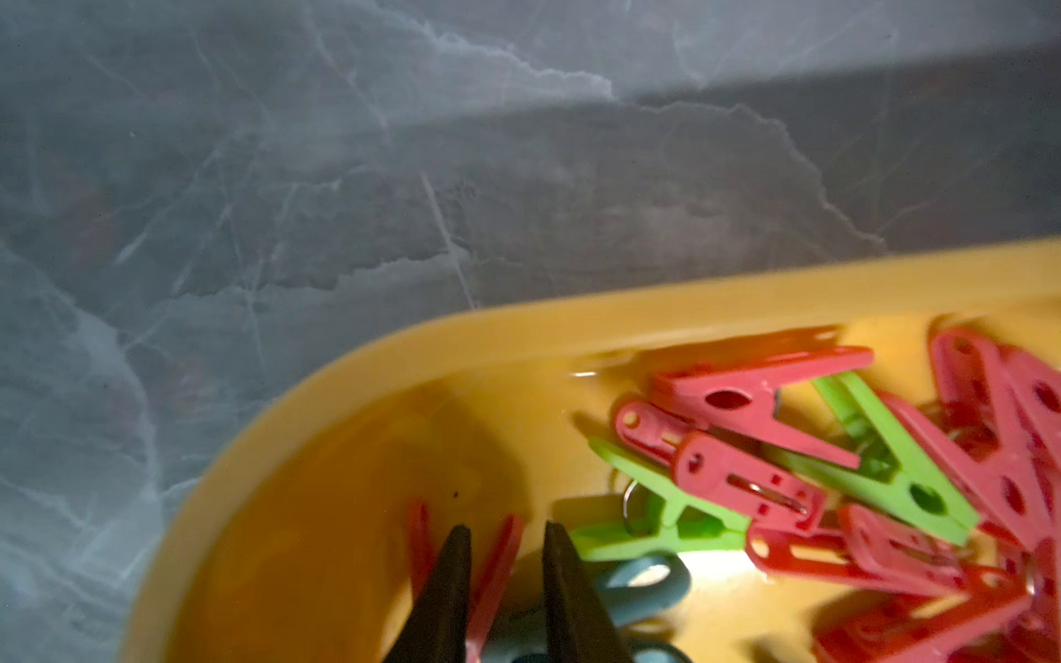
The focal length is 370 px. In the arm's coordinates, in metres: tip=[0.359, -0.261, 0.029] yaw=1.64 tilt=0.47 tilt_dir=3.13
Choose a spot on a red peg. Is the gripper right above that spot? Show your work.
Red peg: pixel (494, 568)
Where the gripper would land: (513, 537)
Error right in the picture ≈ -0.005 m
Error up in the picture ≈ -0.006 m
Picture right, in the arm's axes = (cos(yaw), sin(yaw)) = (cos(1.64), sin(1.64)) = (-0.069, 0.998)
Picture up, in the arm's axes = (-sin(yaw), cos(yaw)) = (-0.998, -0.069)
Move = error right × picture right + error up × picture up = -0.005 × (-0.069, 0.998) + (-0.006) × (-0.998, -0.069) = (0.006, -0.005) m
Goal = tip + move = (0.359, -0.261) + (0.006, -0.005) = (0.365, -0.266) m
Length of the move = √(0.006² + (-0.005)²) = 0.008 m
Lined up (within 0.02 m)? 0.008 < 0.02, so yes
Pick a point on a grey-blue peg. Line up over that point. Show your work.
Grey-blue peg: pixel (642, 580)
Where the gripper would land: (513, 537)
Error right in the picture ≈ 0.035 m
Error up in the picture ≈ -0.012 m
Picture right, in the arm's axes = (cos(yaw), sin(yaw)) = (cos(1.64), sin(1.64)) = (-0.069, 0.998)
Picture up, in the arm's axes = (-sin(yaw), cos(yaw)) = (-0.998, -0.069)
Move = error right × picture right + error up × picture up = 0.035 × (-0.069, 0.998) + (-0.012) × (-0.998, -0.069) = (0.010, 0.036) m
Goal = tip + move = (0.359, -0.261) + (0.010, 0.036) = (0.369, -0.225) m
Length of the move = √(0.010² + 0.036²) = 0.037 m
Lined up before the move (within 0.02 m)? 0.037 ≥ 0.02, so no
